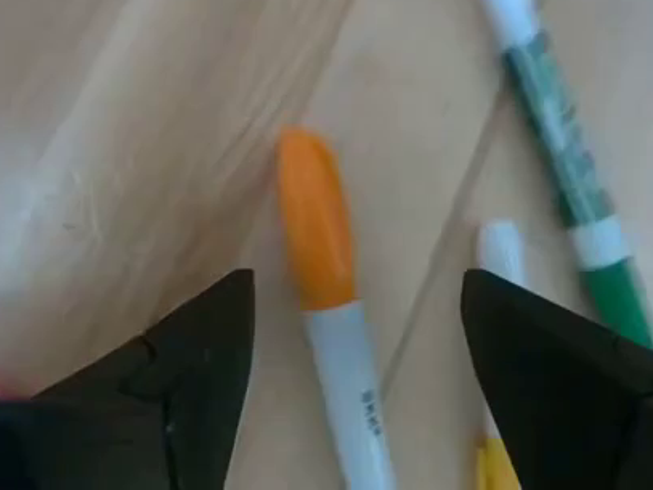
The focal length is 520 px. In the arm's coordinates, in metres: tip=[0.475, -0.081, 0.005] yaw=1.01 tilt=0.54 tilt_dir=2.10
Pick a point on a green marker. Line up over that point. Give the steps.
Green marker: pixel (604, 256)
Going straight down, the gripper lands at: (357, 295)
Gap right in the picture: about 0.065 m
Gap up in the picture: about 0.008 m
Picture right, in the arm's axes = (cos(yaw), sin(yaw)) = (cos(1.01), sin(1.01)) = (0.532, 0.847)
Picture up, in the arm's axes = (-sin(yaw), cos(yaw)) = (-0.847, 0.532)
Move = gap right * picture right + gap up * picture up = 0.065 * (0.532, 0.847) + 0.008 * (-0.847, 0.532) = (0.028, 0.059) m
New position = tip + move = (0.475, -0.081) + (0.028, 0.059) = (0.503, -0.022) m
Distance to move = sqrt(0.028^2 + 0.059^2) = 0.065 m
Lined up before moving (within 0.02 m)? 0.065 >= 0.02, so no
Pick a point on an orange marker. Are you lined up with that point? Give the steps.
Orange marker: pixel (315, 211)
Going straight down, the gripper lands at: (357, 295)
Gap right in the picture: about -0.010 m
Gap up in the picture: about 0.017 m
Picture right, in the arm's axes = (cos(yaw), sin(yaw)) = (cos(1.01), sin(1.01)) = (0.532, 0.847)
Picture up, in the arm's axes = (-sin(yaw), cos(yaw)) = (-0.847, 0.532)
Move = gap right * picture right + gap up * picture up = -0.010 * (0.532, 0.847) + 0.017 * (-0.847, 0.532) = (-0.020, 0.001) m
New position = tip + move = (0.475, -0.081) + (-0.020, 0.001) = (0.455, -0.080) m
Distance to move = sqrt((-0.020)^2 + 0.001^2) = 0.02002 m
Lined up (within 0.02 m)? 0.02002 >= 0.02, so no
